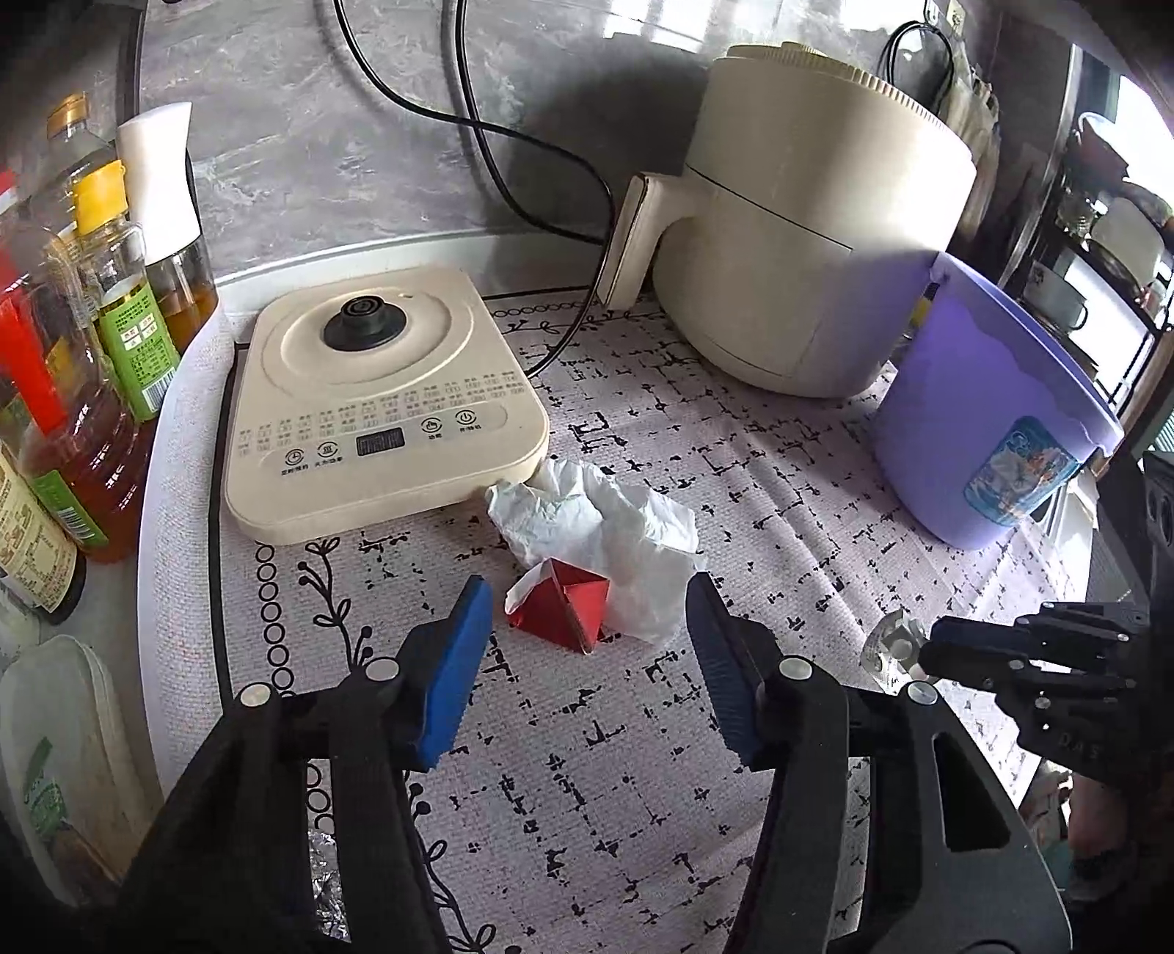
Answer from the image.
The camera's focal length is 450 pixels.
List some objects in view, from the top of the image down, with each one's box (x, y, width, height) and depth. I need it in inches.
- beige air fryer: [599, 44, 376, 354]; 8.4 in
- beige induction cooker: [225, 266, 325, 279]; 8.6 in
- white crumpled tissue: [486, 459, 219, 185]; 7.8 in
- red folded paper: [507, 558, 102, 96]; 6.6 in

